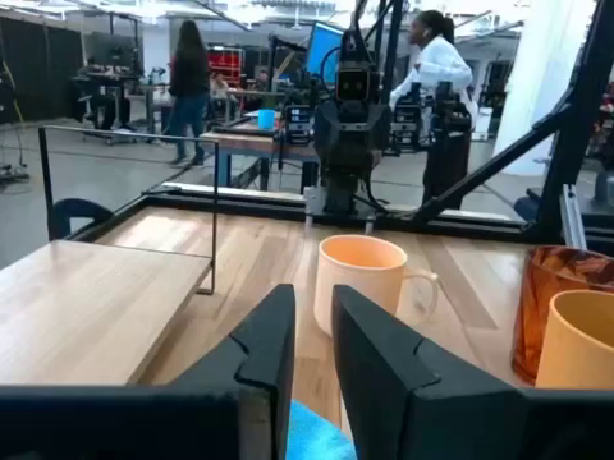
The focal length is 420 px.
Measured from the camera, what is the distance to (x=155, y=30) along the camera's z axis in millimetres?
4473

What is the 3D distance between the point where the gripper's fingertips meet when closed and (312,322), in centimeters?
35.2

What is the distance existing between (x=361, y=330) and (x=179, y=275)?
378 mm

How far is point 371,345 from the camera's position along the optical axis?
7.5cm

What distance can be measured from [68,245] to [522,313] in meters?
0.48

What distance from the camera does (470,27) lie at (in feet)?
14.29

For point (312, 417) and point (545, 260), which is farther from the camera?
point (545, 260)

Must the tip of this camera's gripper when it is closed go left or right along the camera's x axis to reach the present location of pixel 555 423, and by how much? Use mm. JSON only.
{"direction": "right", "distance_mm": 19}

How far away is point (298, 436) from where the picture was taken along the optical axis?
0.29 m

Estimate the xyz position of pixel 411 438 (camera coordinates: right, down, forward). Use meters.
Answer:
(0.015, 0.031, 0.061)

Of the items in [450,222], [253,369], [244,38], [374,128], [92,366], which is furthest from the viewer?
[244,38]

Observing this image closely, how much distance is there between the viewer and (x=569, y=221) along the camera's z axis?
71.5 centimetres

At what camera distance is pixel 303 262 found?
23.64 inches

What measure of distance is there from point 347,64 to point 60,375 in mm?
485

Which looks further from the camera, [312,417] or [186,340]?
[186,340]

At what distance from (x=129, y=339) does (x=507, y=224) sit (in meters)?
0.72

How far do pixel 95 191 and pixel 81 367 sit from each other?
134.87 inches

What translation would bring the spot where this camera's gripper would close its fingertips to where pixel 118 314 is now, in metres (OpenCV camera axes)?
(-0.167, 0.054, 0.238)

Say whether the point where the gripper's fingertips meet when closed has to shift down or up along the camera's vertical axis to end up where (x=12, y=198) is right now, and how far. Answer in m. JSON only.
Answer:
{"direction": "up", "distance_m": 0.287}

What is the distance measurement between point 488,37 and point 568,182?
436.3 cm

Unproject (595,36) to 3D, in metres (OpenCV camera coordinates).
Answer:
(0.432, -0.291, 0.646)

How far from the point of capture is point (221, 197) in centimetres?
82.9

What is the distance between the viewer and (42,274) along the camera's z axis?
1.301 feet

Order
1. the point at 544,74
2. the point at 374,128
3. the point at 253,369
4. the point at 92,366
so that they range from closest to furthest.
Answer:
the point at 253,369, the point at 92,366, the point at 374,128, the point at 544,74

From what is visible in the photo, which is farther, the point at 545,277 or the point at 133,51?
the point at 133,51

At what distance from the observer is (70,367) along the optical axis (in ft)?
0.93

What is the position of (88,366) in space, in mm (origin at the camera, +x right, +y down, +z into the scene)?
(-157, 98, 286)
